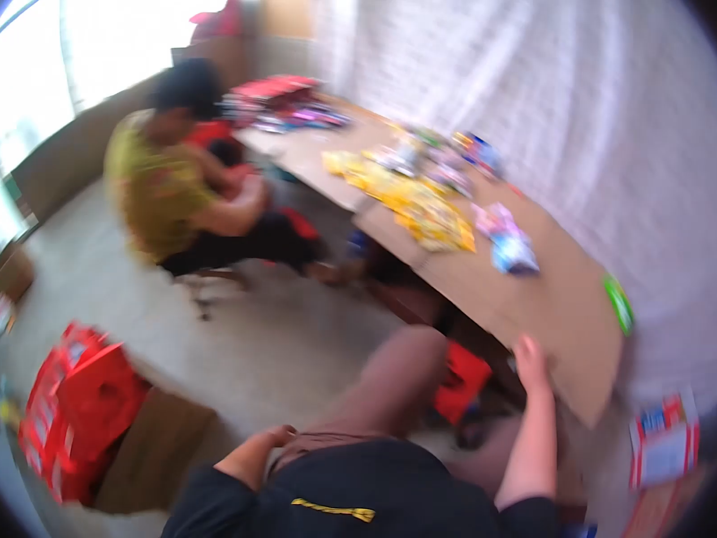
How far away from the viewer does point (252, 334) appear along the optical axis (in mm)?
1030

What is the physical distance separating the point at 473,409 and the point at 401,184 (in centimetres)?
80.8

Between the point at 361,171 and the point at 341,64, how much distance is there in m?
0.79

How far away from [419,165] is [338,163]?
11.56 inches

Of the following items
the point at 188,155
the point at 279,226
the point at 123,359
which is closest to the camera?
the point at 123,359

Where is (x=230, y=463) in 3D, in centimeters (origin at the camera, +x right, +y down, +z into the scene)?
(-22.6, 35.4, 36.5)

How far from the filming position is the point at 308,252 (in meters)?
0.99

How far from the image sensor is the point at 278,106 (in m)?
1.12

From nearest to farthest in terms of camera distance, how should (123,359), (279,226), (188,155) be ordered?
(123,359) → (188,155) → (279,226)

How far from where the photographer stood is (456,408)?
799 mm

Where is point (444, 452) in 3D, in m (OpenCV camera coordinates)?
(0.298, 0.626, 0.757)

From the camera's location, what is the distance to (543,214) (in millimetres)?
898

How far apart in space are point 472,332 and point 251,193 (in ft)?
3.09

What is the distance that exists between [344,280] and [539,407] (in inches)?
33.31

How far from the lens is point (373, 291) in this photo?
109.9 centimetres

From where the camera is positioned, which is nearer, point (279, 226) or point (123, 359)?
point (123, 359)

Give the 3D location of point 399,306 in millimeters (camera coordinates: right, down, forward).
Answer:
(158, 146, 1067)

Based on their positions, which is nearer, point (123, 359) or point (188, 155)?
point (123, 359)

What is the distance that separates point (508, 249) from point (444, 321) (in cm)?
39.6

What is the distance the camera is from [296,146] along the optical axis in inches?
39.66

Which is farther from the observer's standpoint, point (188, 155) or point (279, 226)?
point (279, 226)

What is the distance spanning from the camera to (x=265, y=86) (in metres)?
1.17

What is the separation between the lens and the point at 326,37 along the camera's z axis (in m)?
1.08
